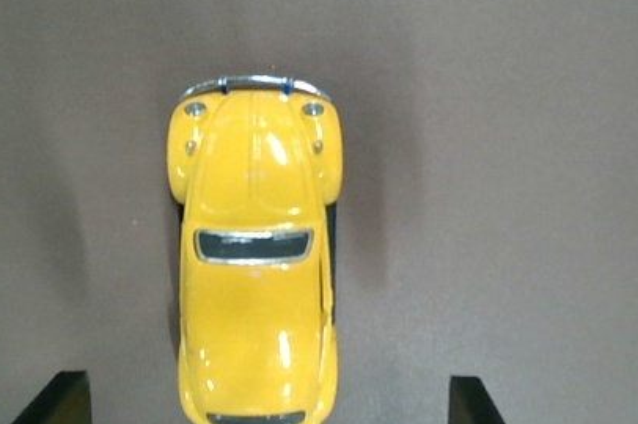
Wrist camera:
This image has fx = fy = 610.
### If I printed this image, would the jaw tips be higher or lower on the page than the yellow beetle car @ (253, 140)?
The jaw tips are lower in the image.

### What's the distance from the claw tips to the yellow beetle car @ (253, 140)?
My estimate: 7 centimeters.

